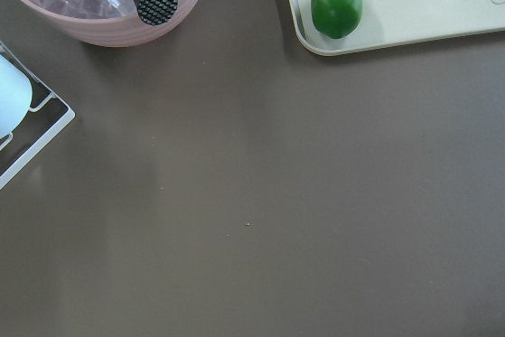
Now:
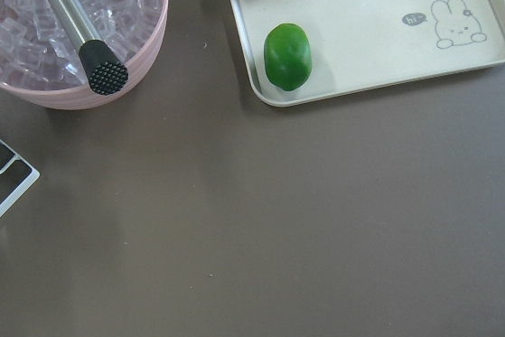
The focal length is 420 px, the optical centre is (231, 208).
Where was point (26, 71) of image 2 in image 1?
[66, 3]
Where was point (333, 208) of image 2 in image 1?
[376, 162]
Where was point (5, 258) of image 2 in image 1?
[39, 197]
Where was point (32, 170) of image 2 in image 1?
[68, 109]
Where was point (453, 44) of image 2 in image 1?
out of view
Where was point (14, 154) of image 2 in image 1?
[50, 91]
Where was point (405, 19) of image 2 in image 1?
out of view
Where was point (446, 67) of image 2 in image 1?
[501, 22]
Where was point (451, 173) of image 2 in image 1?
[500, 133]
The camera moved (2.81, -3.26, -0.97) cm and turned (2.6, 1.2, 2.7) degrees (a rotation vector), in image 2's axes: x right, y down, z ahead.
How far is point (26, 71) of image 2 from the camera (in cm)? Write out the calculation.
Same point in image 1: (66, 3)
Lens distortion: small
Without the rotation = (66, 3) rotated by (-2.6, -1.2, -2.7) degrees = (50, 32)
Shift in y = 32 - 71 = -39 px
Pixels from centre = 32 - 208 = -176 px
Depth = (focal length * move down - pixels from centre * move ahead) / shift = (420 * (-3.26) - (-176) * (-0.97)) / (-39) = (-1369.2 - 170.72) / (-39) = -1539.92 / (-39) = 39.5 cm
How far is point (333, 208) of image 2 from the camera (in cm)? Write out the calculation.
Same point in image 1: (376, 162)
Lens distortion: small
Without the rotation = (376, 162) rotated by (-2.6, -1.2, -2.7) degrees = (364, 175)
Shift in y = 175 - 208 = -33 px
Pixels from centre = 175 - 208 = -33 px
Depth = (focal length * move down - pixels from centre * move ahead) / shift = (420 * (-3.26) - (-33) * (-0.97)) / (-33) = (-1369.2 - 32.01) / (-33) = -1401.21 / (-33) = 42.5 cm
